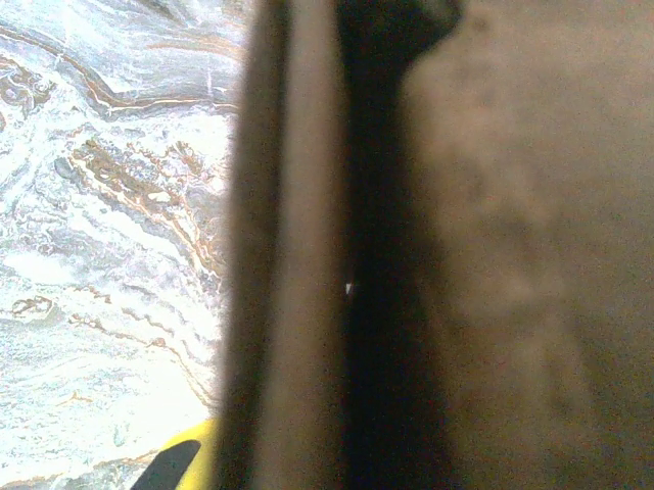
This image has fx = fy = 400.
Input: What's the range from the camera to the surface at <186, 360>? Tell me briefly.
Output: Seen from the camera, the surface at <186, 360> lies at a depth of 12.8 in.
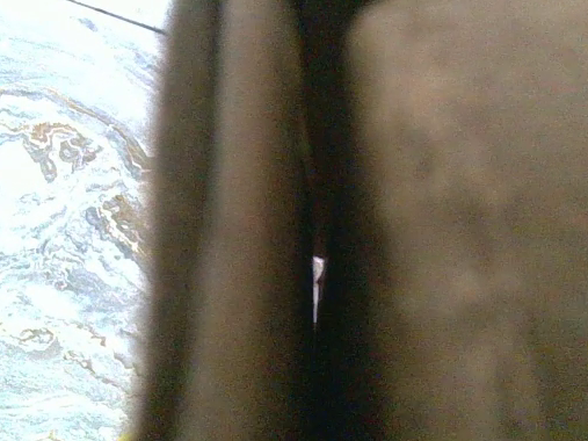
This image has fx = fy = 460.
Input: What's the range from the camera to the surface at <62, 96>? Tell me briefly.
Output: Seen from the camera, the surface at <62, 96> lies at a depth of 14.5 in.
